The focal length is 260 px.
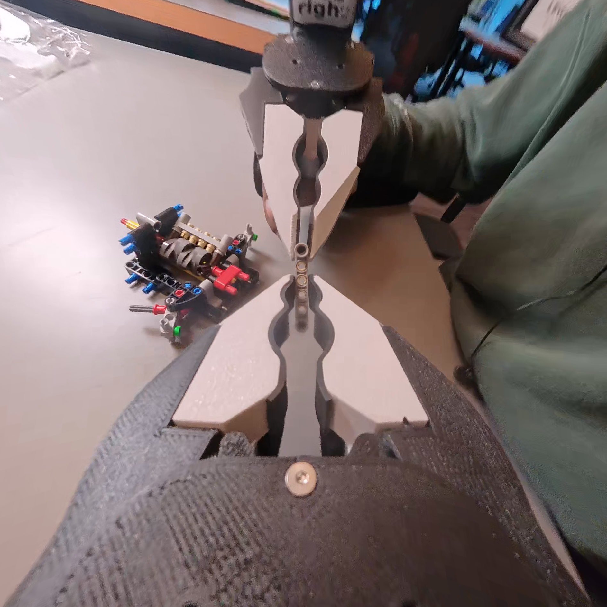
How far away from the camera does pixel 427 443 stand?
6.0 centimetres

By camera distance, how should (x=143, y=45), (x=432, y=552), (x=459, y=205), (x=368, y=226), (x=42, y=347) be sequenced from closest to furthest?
(x=432, y=552), (x=42, y=347), (x=368, y=226), (x=143, y=45), (x=459, y=205)

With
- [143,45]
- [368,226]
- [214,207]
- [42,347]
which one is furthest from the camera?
[143,45]

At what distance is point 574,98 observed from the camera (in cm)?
21.9

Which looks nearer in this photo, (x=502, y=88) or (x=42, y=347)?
(x=42, y=347)

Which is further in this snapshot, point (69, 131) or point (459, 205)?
point (459, 205)

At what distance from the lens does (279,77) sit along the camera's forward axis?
16.5cm

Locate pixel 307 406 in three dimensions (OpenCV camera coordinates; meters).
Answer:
(0.002, 0.070, 0.178)

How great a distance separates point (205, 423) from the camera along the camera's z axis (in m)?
0.064

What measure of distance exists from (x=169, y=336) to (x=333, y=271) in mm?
155

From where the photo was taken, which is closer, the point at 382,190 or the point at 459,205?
the point at 382,190

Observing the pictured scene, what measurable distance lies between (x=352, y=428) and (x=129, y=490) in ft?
0.166

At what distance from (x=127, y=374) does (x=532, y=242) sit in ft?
1.016

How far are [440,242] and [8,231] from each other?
0.521m

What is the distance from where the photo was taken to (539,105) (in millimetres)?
253

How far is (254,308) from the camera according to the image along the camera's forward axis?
104mm

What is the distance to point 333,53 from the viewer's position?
0.171m

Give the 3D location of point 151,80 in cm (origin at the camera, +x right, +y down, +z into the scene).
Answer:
(-23.3, -34.0, 39.2)

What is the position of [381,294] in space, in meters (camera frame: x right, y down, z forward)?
(0.076, -0.009, 0.254)

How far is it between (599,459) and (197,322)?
0.848 feet

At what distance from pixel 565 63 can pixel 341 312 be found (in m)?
0.338

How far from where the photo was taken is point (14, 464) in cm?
12.8

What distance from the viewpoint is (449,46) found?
100.47 inches
